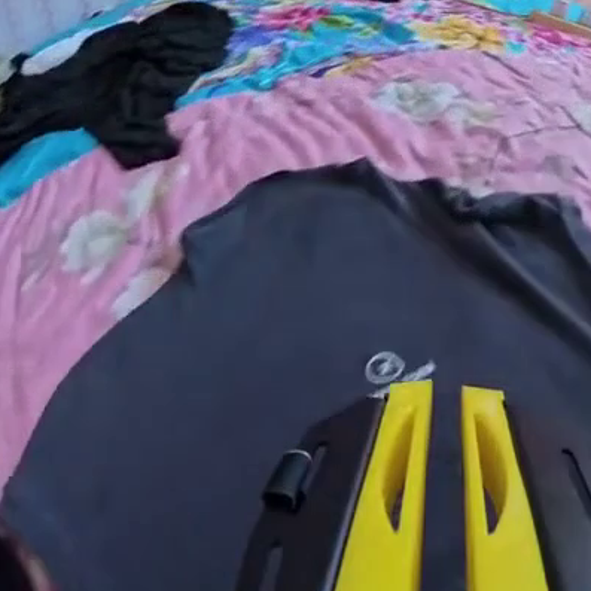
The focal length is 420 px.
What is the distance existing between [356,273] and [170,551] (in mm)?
254

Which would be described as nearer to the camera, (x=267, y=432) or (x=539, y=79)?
(x=267, y=432)

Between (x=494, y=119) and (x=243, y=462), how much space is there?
0.488m

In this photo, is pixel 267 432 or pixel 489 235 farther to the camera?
pixel 489 235

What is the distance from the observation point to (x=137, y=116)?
1.995ft

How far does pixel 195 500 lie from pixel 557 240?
0.369 meters

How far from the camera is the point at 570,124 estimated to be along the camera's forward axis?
481mm

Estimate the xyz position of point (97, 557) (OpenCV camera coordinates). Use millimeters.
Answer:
(-151, 162, 247)

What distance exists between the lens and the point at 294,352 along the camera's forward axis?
32.1 centimetres

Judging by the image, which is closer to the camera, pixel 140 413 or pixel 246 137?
pixel 140 413

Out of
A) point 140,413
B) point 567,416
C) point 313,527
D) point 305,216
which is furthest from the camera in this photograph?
point 305,216

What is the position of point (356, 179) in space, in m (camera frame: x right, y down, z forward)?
(0.056, -0.117, 0.423)

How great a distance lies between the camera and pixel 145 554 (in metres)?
0.246

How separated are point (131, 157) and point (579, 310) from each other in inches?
21.60

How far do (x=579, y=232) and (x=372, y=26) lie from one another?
0.647 meters

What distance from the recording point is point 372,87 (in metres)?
0.567

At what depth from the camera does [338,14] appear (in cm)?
82.0

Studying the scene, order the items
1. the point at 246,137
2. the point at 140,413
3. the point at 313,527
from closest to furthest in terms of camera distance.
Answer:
1. the point at 313,527
2. the point at 140,413
3. the point at 246,137

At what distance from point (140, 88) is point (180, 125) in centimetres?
17.1

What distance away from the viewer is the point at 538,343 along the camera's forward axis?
0.928ft

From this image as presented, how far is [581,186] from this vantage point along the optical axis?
40.2 cm

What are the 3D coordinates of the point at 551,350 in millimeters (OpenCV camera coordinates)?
(193, 38, 276)

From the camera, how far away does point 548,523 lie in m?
0.059
